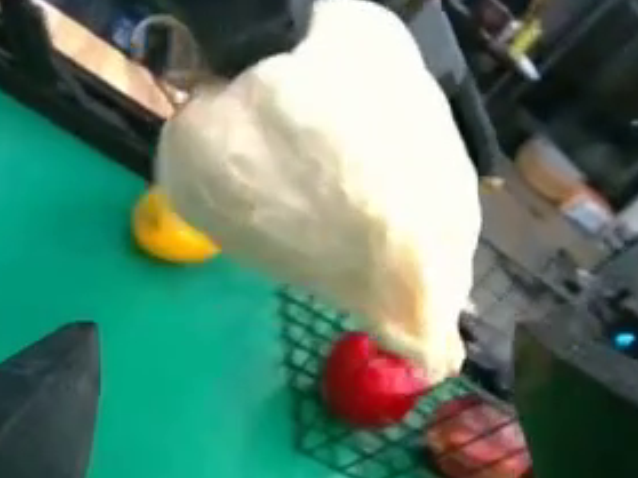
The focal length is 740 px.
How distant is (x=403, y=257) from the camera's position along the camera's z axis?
0.352ft

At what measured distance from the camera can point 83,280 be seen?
0.441m

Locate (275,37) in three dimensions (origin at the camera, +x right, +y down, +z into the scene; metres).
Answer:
(-0.007, -0.029, 0.108)

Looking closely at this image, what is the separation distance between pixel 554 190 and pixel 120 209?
485.8 cm

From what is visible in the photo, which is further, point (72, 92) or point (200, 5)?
point (72, 92)

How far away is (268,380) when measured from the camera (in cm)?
50.5

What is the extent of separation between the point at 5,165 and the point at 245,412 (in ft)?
0.719

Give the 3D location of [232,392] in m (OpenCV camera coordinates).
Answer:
(-0.056, 0.096, 0.468)

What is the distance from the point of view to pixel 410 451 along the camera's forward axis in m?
0.566

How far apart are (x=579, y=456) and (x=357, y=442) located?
44.7 centimetres

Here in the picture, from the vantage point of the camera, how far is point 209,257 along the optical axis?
0.562 m

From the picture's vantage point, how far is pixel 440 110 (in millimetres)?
119

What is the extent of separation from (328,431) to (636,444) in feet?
1.455

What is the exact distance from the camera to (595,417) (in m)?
0.089

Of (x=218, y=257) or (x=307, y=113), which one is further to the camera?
(x=218, y=257)

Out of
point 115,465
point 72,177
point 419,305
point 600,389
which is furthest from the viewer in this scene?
point 72,177

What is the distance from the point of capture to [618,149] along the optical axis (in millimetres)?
4929

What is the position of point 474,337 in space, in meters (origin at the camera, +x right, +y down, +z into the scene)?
(0.153, 0.098, 0.765)

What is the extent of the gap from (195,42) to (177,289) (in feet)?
1.328

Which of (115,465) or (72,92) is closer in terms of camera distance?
(115,465)

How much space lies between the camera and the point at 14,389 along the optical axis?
79 millimetres

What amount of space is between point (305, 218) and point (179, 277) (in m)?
0.417

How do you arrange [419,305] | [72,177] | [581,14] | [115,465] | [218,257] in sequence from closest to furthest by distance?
1. [419,305]
2. [115,465]
3. [72,177]
4. [218,257]
5. [581,14]
